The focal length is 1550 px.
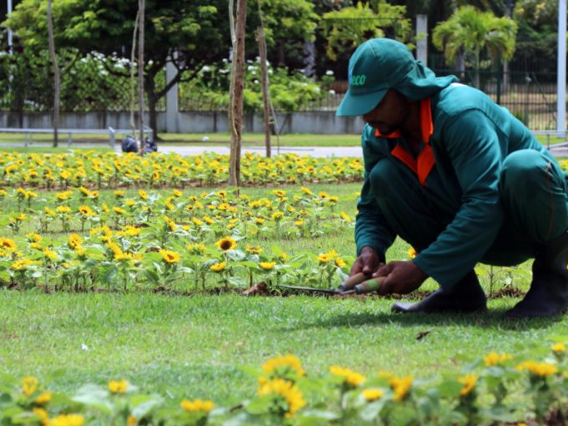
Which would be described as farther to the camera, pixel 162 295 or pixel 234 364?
pixel 162 295

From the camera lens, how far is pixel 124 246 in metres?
8.32

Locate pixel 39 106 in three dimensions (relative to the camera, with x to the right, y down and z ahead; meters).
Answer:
(-7.19, -3.12, 45.78)

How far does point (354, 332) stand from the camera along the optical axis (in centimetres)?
605

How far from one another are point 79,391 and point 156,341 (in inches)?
89.6

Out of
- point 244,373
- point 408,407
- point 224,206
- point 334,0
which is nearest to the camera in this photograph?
point 408,407

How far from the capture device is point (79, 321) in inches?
259

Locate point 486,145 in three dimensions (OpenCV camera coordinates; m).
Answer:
(0.76, -0.25, 5.82)

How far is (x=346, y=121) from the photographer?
44.2 metres

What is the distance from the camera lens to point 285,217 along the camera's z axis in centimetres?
1088

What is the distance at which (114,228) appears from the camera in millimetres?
11539

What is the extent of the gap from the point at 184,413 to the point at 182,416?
0.9 inches

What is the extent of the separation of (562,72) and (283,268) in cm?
3277

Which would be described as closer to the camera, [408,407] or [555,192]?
[408,407]

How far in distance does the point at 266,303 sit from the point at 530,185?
1777 millimetres

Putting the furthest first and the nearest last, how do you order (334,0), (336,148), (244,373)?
1. (334,0)
2. (336,148)
3. (244,373)

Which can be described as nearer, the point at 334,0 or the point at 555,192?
the point at 555,192

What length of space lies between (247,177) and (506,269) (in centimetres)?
983

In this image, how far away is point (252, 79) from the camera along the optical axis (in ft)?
144

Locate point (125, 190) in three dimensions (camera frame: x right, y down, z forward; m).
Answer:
(-1.63, -0.23, 16.09)

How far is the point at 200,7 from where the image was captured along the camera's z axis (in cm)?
3808

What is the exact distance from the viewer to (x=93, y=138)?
42.3 m

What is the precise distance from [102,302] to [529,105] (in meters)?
38.6
